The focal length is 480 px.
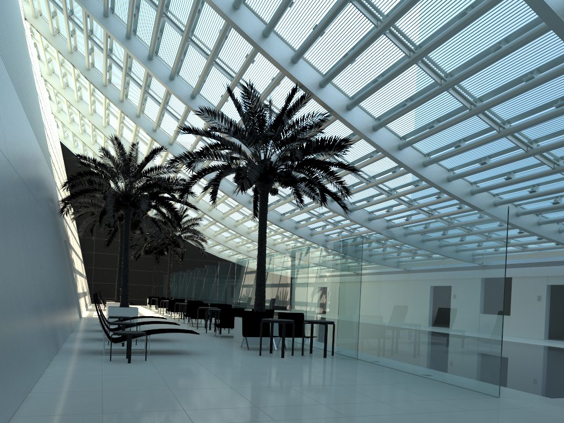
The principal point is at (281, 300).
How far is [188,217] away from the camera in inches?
1413

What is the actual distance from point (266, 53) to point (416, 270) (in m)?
7.59

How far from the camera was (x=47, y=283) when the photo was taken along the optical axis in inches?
382

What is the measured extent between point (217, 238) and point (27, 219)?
28.3 m

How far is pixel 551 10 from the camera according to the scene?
7.64 m

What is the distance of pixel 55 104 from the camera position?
1231 inches

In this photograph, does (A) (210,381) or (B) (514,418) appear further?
(A) (210,381)

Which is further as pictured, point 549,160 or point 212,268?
point 212,268

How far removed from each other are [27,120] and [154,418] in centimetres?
1116

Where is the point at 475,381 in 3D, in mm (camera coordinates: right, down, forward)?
(2840, 1193, 7065)

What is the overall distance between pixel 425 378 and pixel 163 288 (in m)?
33.6

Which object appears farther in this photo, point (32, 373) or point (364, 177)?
point (364, 177)

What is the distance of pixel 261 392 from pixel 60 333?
6243 mm

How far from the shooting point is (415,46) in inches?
415

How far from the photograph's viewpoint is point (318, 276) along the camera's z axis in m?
12.3

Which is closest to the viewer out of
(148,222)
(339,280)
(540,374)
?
(540,374)

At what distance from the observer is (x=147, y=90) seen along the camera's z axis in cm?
2057

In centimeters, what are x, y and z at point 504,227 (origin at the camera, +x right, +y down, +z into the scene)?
(308, -102, 666)

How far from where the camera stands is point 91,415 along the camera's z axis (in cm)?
475

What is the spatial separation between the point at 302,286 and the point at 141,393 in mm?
7534

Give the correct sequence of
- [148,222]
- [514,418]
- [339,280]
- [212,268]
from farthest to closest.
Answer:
[212,268] > [148,222] > [339,280] > [514,418]

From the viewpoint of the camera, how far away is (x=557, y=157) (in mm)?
12083

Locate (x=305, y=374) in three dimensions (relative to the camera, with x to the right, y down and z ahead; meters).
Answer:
(0.39, 1.21, 7.89)
